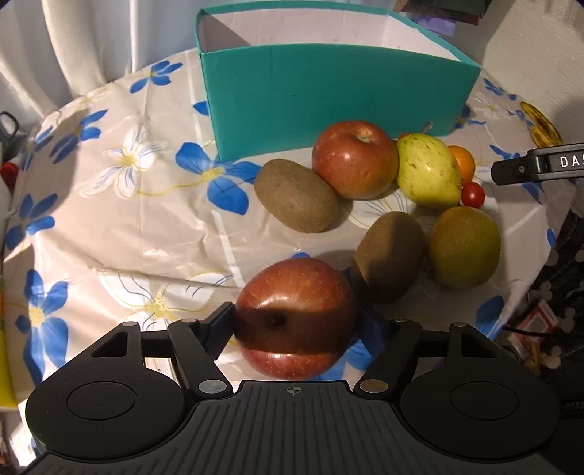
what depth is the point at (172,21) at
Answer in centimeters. Looks like 32.3 centimetres.
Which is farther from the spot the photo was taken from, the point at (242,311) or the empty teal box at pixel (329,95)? The empty teal box at pixel (329,95) lies farther out.
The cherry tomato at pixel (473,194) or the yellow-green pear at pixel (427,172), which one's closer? The nearer one is the yellow-green pear.
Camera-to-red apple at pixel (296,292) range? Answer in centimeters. Roughly 11.8 centimetres.
